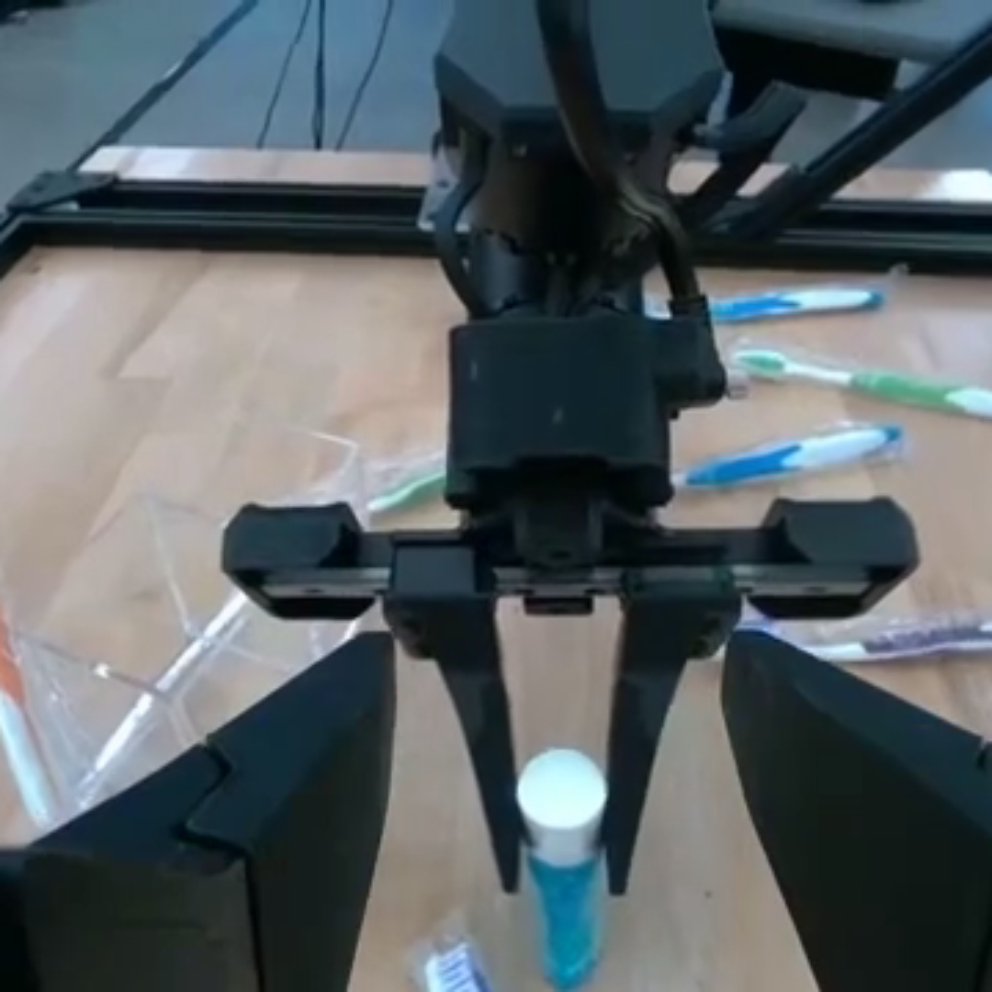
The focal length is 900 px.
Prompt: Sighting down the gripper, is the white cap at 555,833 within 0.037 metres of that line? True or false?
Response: False.

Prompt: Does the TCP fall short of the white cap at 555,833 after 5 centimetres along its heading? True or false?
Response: True.

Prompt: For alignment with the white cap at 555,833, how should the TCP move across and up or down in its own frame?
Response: Right by 0.009 metres / down by 0.091 metres.

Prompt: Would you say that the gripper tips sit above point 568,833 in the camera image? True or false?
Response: True.

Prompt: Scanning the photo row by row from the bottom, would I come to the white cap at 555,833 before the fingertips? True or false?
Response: True.

